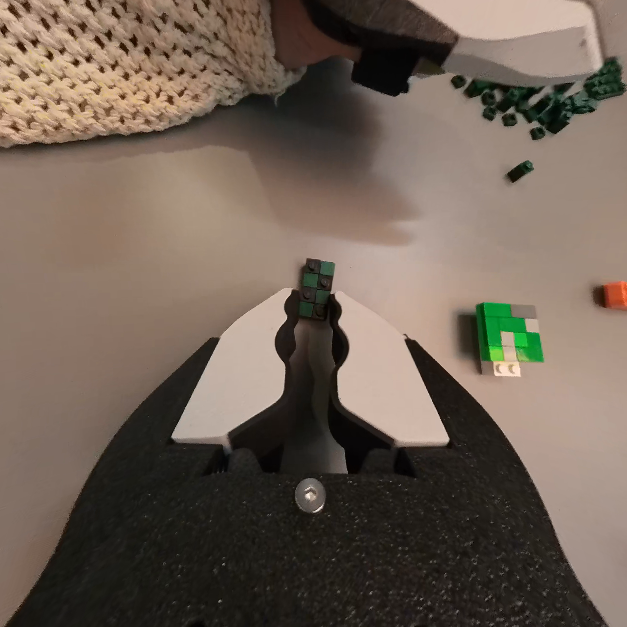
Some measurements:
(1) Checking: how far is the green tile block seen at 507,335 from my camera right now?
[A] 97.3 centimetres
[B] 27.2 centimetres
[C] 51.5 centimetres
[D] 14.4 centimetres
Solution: [D]
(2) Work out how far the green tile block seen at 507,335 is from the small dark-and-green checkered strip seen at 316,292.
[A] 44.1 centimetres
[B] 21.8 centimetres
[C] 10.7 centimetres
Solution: [C]
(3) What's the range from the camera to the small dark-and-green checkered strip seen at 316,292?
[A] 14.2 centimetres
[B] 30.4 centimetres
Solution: [A]
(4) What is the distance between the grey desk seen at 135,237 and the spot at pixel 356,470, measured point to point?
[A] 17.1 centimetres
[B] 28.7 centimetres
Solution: [A]
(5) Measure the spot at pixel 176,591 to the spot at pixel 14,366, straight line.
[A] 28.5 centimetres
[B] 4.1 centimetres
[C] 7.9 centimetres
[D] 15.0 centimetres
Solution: [D]
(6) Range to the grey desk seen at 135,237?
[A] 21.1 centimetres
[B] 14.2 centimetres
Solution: [B]
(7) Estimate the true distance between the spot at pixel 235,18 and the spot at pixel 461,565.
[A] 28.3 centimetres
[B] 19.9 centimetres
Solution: [B]
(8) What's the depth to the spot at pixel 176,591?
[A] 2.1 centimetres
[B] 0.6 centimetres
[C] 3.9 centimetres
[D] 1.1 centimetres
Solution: [C]
